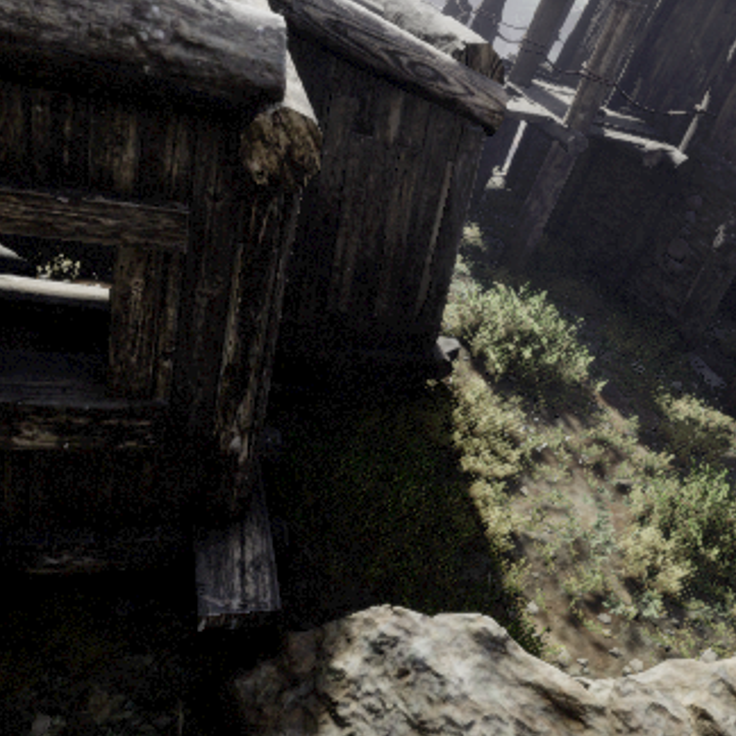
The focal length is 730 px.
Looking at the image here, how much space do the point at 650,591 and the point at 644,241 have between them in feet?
23.7

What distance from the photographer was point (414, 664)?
3.75m

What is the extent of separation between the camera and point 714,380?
10137 millimetres

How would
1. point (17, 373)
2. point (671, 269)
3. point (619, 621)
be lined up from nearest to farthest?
point (17, 373), point (619, 621), point (671, 269)

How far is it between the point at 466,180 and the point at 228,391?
3397 mm

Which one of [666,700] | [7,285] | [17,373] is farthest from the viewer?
[7,285]

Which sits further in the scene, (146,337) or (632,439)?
(632,439)

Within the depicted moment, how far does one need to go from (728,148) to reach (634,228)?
83.9 inches

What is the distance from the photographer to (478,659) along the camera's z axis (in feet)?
12.4

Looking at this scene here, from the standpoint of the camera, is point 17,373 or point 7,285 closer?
point 17,373

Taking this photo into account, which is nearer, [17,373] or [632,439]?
[17,373]

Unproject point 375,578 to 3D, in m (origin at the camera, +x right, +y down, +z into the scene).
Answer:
(0.09, 1.57, 5.49)

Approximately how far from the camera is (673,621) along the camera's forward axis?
5.83m

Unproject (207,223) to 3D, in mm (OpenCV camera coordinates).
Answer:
(-797, -742, 3816)

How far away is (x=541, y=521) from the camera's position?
6430 millimetres

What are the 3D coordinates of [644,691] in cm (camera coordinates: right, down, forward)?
(142, 165, 359)

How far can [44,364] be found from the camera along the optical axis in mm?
4256

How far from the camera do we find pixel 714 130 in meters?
10.5

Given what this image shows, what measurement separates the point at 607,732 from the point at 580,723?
14 cm

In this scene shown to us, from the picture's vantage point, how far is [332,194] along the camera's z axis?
6.33m

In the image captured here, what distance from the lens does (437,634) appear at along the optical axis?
3852 millimetres

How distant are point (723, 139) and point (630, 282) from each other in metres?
2.67

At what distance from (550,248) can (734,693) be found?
10055mm
